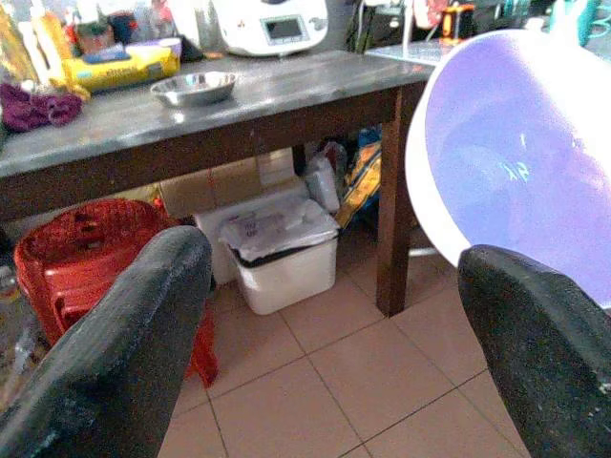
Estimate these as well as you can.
Query: Give me the direct distance from point x=218, y=35 to the point at x=284, y=250. Answer in a sentence.
Result: I'd say 27.1 inches.
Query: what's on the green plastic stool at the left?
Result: there's no green stool there, it's red
Query: quick q: point x=518, y=192 farther from cam than the point at x=284, y=250?
Result: no
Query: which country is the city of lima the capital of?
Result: it's the capital of peru
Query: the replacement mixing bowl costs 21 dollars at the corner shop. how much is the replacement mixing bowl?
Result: 21 dollars
Query: in the picture how much farther away point x=218, y=35 is than point x=572, y=343
Answer in a sentence.
Result: My estimate is 44.0 inches.
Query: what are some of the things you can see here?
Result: a table, red plastic stools, a metal dish, a white container
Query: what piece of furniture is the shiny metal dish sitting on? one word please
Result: table
Query: Camera distance of point x=220, y=158? Tell me briefly.
Result: 26.9 inches, roughly.
